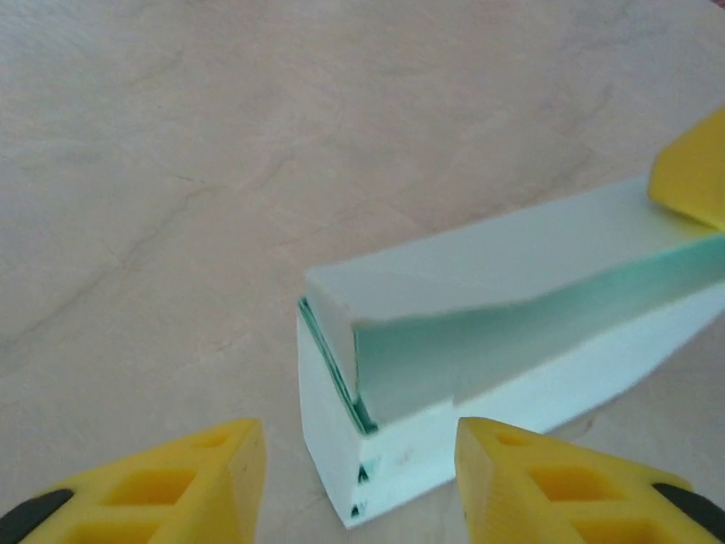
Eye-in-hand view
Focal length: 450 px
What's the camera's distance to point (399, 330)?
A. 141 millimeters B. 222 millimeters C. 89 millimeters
C
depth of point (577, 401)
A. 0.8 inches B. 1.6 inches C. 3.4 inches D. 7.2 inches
D
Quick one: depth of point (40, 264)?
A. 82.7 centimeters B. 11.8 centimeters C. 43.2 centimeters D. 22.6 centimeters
D
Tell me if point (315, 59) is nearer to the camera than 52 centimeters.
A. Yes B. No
A
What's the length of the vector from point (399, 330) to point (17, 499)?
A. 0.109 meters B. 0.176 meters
B
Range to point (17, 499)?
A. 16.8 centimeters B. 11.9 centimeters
A
